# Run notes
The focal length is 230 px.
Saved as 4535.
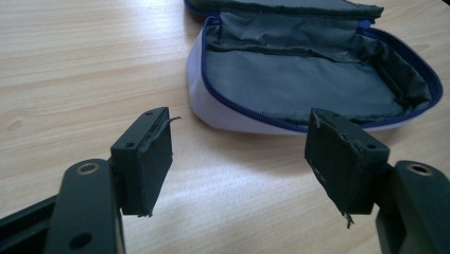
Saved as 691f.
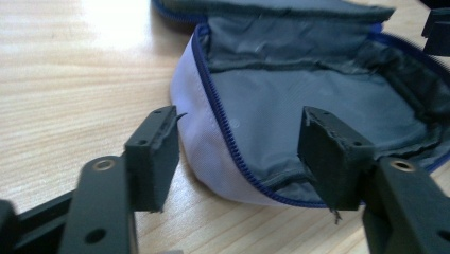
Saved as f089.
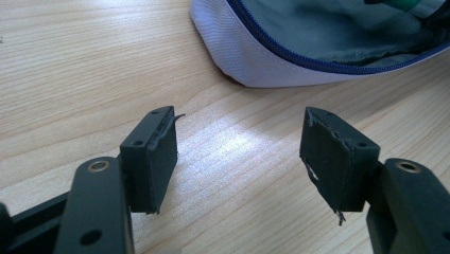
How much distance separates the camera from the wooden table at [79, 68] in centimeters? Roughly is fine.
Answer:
14 cm
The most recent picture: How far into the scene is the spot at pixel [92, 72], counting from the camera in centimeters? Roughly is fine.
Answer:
14 cm
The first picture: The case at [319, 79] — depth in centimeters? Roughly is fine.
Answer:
23 cm
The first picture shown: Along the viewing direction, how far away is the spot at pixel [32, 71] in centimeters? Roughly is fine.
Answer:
19 cm
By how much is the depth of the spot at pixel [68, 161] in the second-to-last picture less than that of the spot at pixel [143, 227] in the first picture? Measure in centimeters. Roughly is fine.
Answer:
3 cm
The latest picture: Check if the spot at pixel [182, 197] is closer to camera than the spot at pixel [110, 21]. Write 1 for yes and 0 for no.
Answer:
1
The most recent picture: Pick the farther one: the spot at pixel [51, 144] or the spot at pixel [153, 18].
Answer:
The spot at pixel [153, 18]
